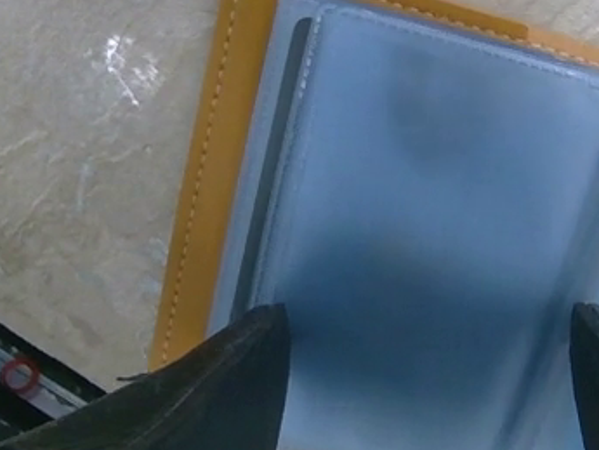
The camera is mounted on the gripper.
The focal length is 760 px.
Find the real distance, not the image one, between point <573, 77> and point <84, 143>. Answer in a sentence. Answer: The distance from point <573, 77> to point <84, 143> is 10.2cm.
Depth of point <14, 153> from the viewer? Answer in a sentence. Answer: The picture puts point <14, 153> at a depth of 17.4cm.
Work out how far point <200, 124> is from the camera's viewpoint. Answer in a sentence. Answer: From the lens, point <200, 124> is about 16.1cm away.
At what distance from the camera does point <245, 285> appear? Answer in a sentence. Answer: The camera is separated from point <245, 285> by 16.7cm.
